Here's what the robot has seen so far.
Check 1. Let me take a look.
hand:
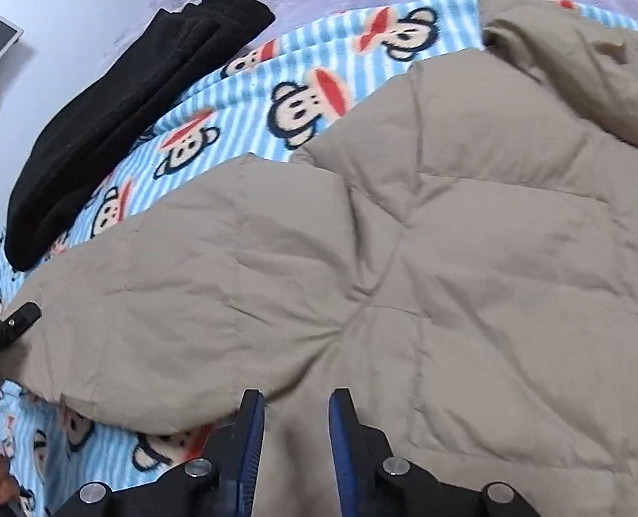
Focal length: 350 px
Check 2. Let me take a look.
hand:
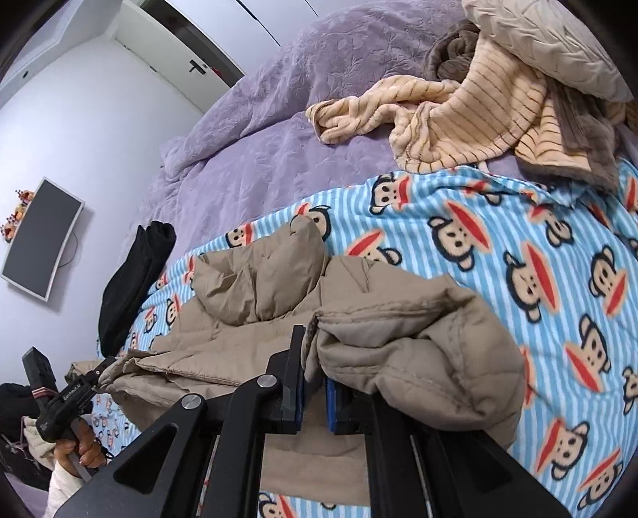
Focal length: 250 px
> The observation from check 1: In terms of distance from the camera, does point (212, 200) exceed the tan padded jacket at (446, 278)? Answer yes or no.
Yes.
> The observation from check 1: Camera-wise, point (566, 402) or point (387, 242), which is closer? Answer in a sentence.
Of point (387, 242) and point (566, 402), the one nearer the lens is point (566, 402).
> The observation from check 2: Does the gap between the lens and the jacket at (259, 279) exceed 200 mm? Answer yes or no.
Yes.
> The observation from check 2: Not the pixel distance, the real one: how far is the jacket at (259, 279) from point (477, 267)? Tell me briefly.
Straight-line distance, the jacket at (259, 279) to point (477, 267): 274 mm.
